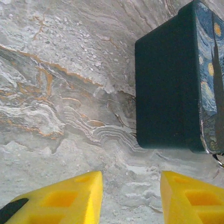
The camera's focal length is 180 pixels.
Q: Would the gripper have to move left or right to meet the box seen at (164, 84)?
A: right
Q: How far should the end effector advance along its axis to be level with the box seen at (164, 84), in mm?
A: 90
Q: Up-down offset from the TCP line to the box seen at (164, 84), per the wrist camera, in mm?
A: 24 up
